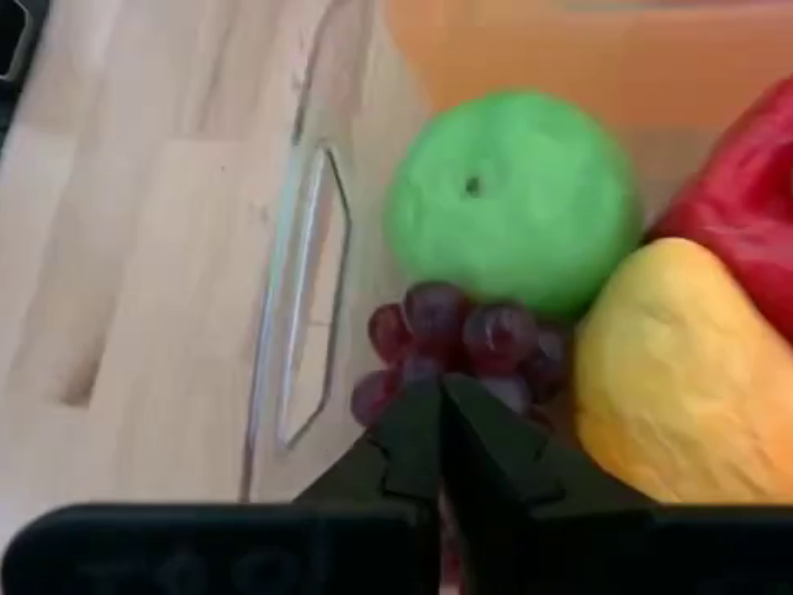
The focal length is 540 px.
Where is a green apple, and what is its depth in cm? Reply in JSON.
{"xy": [514, 214], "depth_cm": 14.2}
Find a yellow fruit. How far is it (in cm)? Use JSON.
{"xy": [707, 423], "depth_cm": 12.6}
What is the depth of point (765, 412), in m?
0.124
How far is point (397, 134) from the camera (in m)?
0.237
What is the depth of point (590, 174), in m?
0.143
